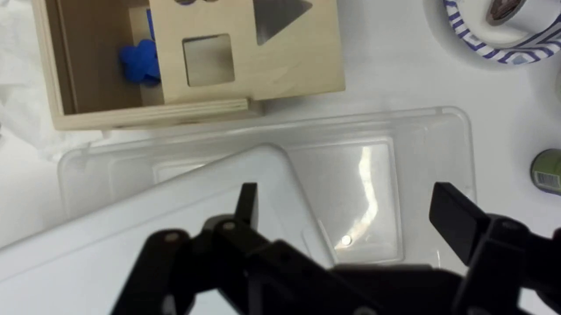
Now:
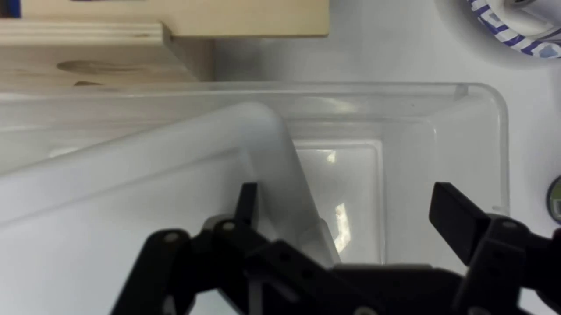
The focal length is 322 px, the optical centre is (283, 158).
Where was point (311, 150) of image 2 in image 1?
[340, 148]
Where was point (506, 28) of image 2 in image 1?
[484, 45]
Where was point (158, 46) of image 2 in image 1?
[244, 110]
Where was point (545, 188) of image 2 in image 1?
[528, 163]
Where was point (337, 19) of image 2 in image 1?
[351, 46]
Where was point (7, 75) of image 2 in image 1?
[143, 126]
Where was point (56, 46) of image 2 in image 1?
[189, 116]
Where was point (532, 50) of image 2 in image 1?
[506, 60]
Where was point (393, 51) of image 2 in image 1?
[397, 67]
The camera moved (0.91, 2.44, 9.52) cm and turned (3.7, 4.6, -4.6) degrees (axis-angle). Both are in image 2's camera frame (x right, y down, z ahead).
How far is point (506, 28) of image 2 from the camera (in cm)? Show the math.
Match in image 1: (484, 45)
Lens distortion: small
Without the rotation = (484, 45) rotated by (-3.7, -4.6, 4.6) degrees = (453, 87)
Disparity in y = 87 − 28 = 59 px
Pixels from centre = 87 − 158 = -71 px
Depth = (focal length × move down − pixels from centre × move ahead) / disparity = (322 × 2.44 − (-71) × 9.52) / 59 = (785.68 − (-675.92)) / 59 = 1461.6 / 59 = 24.8 cm
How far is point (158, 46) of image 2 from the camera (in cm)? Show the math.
Match in image 1: (244, 110)
Lens distortion: small
Without the rotation = (244, 110) rotated by (-3.7, -4.6, 4.6) degrees = (221, 127)
Disparity in y = 127 − 46 = 81 px
Pixels from centre = 127 − 158 = -31 px
Depth = (focal length × move down − pixels from centre × move ahead) / disparity = (322 × 2.44 − (-31) × 9.52) / 81 = (785.68 − (-295.12)) / 81 = 1080.8 / 81 = 13.3 cm
